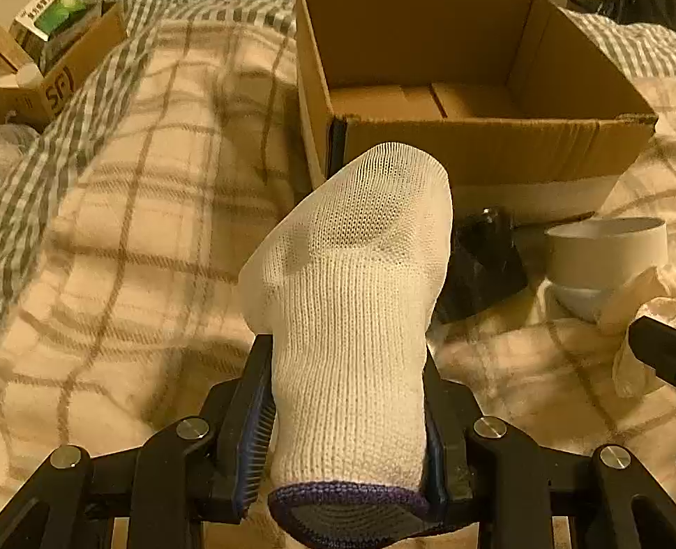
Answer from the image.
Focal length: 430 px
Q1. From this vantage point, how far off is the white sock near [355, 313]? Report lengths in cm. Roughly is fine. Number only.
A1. 9

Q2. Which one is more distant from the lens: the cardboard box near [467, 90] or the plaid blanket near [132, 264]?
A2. cardboard box

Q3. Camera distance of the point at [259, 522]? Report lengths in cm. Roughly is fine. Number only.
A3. 15

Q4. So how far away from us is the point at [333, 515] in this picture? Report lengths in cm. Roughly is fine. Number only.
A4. 7

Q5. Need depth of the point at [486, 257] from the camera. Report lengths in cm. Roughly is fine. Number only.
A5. 22

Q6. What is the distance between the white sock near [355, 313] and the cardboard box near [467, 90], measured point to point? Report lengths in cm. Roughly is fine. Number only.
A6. 35

